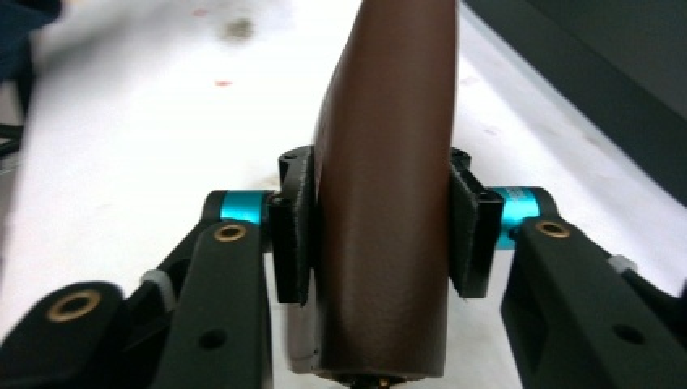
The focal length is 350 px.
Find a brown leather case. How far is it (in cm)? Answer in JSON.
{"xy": [383, 141], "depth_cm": 8.9}
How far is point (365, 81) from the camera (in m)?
0.094
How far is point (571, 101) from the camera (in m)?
0.162
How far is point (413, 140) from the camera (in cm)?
9.0
